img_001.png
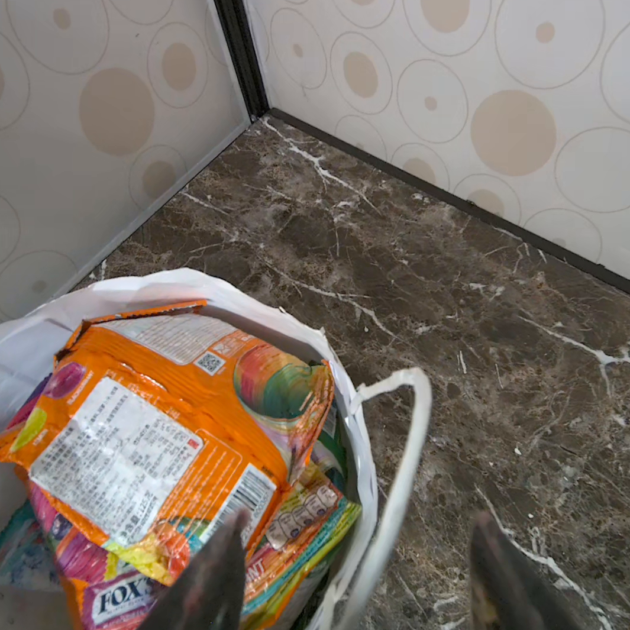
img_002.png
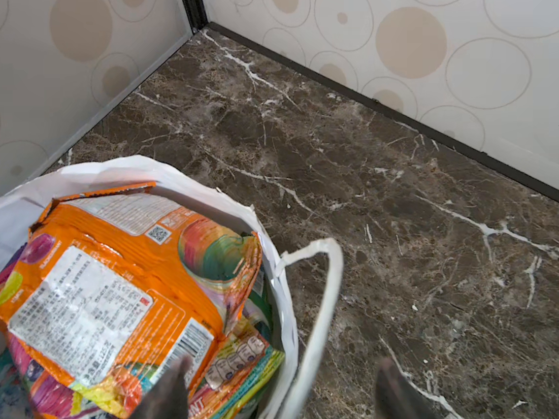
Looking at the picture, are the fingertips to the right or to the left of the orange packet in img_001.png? right
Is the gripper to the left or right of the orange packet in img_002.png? right
